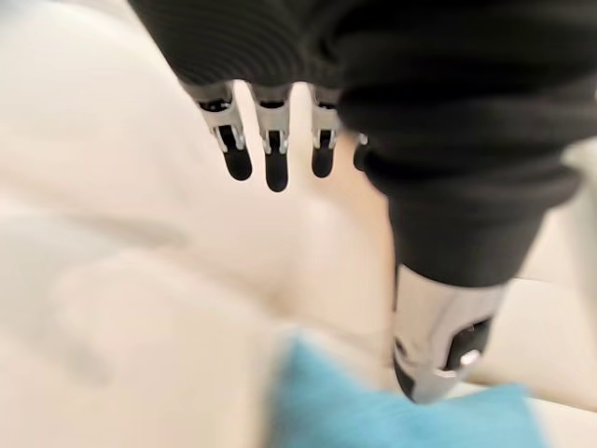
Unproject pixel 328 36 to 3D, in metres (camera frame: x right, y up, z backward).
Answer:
(0.004, 0.035, -0.052)

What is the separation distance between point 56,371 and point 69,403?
0.02m

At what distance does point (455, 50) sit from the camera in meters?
0.04

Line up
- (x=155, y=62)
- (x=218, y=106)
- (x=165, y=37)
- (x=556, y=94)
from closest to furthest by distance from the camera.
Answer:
(x=556, y=94) → (x=165, y=37) → (x=218, y=106) → (x=155, y=62)

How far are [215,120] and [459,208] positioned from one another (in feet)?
0.36

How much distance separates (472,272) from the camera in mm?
62

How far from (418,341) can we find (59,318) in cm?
16.1

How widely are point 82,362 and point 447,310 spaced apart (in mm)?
168

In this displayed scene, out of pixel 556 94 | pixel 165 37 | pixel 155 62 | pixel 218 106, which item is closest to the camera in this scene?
pixel 556 94

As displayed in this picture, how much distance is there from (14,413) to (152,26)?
0.17 m

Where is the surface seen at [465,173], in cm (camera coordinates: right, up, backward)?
(2.9, 1.0, -5.1)

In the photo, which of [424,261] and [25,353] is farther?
[25,353]

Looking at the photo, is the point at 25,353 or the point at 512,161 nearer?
the point at 512,161

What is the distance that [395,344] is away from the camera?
3.56 inches

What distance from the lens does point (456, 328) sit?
72mm

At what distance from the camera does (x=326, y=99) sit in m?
0.12

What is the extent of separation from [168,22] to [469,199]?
70 millimetres

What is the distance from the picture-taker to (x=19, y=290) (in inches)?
5.03

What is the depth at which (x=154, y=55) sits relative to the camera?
194mm

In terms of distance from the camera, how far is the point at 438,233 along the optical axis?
60 mm

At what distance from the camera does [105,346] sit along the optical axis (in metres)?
0.15

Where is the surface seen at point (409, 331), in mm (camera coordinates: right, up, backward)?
(30, -29, -82)

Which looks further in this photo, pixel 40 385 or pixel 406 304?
pixel 40 385
